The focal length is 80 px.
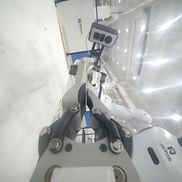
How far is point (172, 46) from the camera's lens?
2.980 m

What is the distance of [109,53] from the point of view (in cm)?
702.3

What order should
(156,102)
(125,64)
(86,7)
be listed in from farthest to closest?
(125,64)
(156,102)
(86,7)

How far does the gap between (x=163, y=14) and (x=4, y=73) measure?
4.944m

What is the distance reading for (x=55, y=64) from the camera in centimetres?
40.2

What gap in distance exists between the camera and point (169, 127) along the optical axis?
3772 mm

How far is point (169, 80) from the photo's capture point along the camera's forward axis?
3444 millimetres

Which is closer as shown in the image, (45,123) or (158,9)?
(45,123)

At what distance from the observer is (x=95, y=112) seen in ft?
0.288

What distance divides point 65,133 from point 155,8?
5.236 m

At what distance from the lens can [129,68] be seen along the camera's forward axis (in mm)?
5366

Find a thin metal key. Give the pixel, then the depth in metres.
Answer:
[88, 81], 0.140 metres

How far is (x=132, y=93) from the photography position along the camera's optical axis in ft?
17.916

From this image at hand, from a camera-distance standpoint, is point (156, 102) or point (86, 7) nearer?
point (86, 7)

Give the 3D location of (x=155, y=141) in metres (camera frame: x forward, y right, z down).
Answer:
(0.387, 0.311, 0.242)

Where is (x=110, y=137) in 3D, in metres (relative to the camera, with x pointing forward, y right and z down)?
(0.067, 0.016, 0.037)

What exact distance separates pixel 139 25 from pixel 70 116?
566.5 cm

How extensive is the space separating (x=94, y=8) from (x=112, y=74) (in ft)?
16.239
